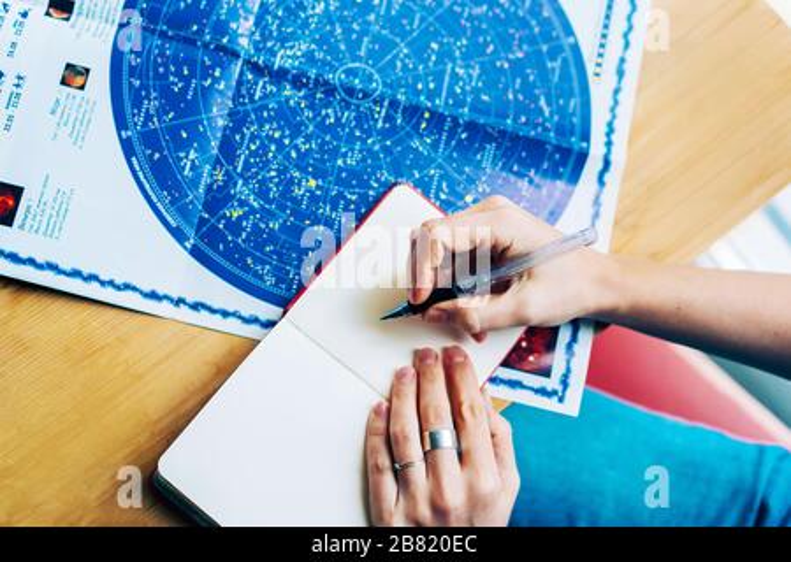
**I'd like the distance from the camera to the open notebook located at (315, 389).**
60.2 centimetres

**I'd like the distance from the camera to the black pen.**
59.1 centimetres

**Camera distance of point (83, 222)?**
62.9 centimetres

